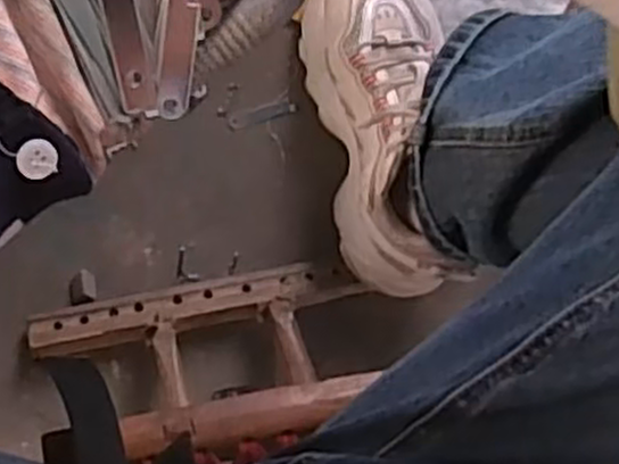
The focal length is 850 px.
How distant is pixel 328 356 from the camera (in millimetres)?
776

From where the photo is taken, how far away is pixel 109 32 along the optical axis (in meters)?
0.24

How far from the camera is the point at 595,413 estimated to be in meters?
0.38

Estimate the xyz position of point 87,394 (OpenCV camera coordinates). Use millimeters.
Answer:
(-116, 84, 434)

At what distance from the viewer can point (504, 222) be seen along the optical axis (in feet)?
1.79

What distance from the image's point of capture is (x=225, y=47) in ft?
0.81

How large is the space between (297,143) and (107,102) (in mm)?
459

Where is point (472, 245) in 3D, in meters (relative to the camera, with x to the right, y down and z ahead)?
(0.099, 0.007, 0.585)

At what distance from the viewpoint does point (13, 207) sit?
224 millimetres

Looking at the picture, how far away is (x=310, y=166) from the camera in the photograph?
2.300 feet

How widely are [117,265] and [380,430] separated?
0.32 meters

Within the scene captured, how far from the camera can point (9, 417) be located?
0.67 meters

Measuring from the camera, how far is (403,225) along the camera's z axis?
2.044 ft

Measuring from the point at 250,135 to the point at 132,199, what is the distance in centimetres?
10.8

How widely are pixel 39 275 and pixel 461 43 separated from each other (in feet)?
1.18

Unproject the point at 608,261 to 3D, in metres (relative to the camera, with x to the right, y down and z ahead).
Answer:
(0.116, 0.010, 0.381)

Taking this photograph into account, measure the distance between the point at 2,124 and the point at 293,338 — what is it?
1.587 ft
